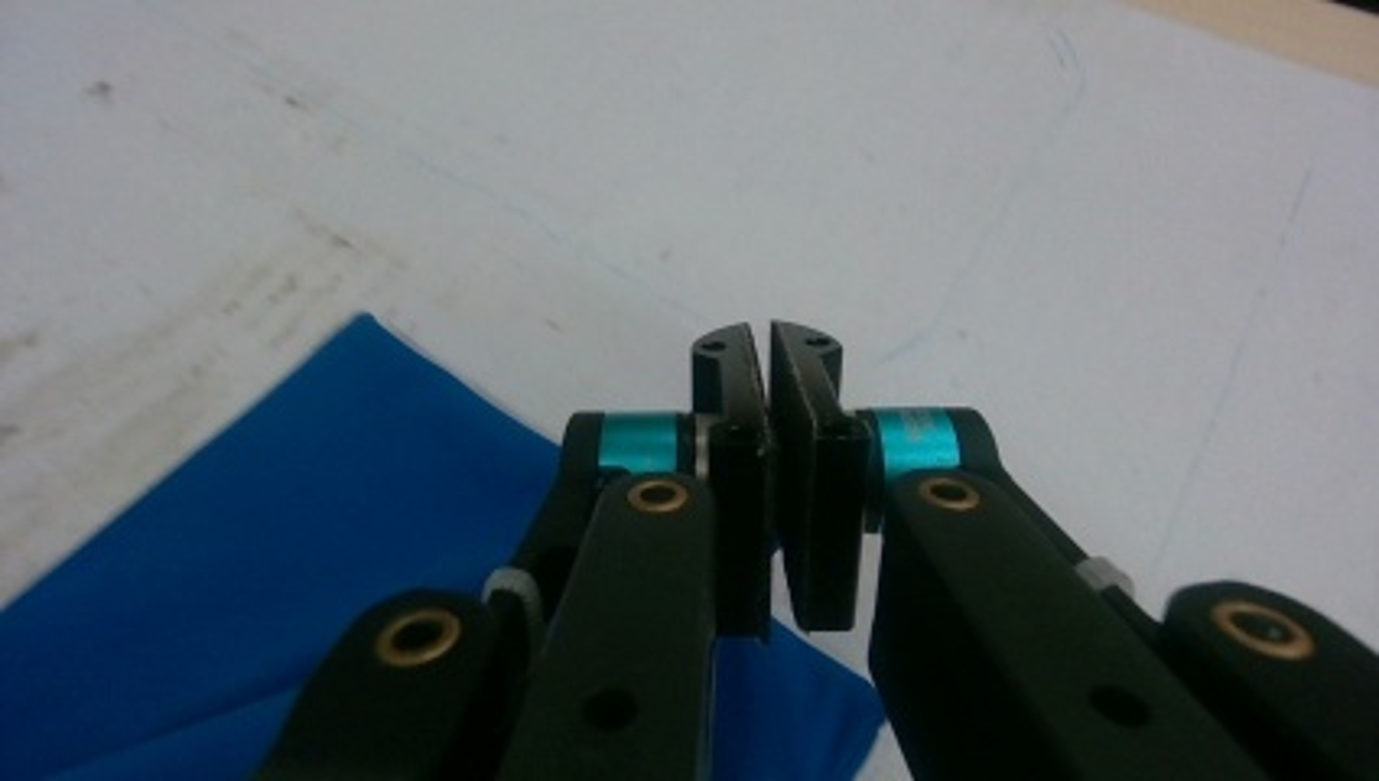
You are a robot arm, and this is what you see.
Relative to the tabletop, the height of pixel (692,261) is 0.0 inches.
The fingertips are 2.4 inches off the tabletop.
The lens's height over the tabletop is 6.4 inches.
